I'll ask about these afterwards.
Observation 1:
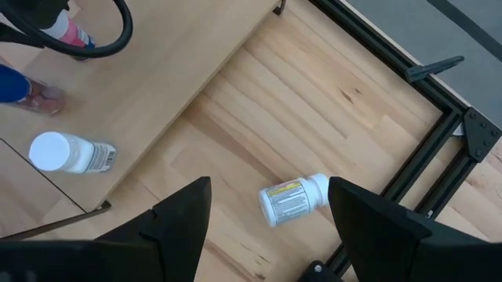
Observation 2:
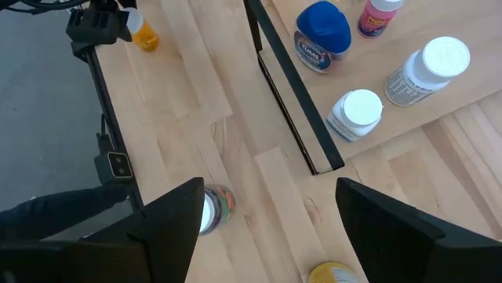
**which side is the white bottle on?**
Right.

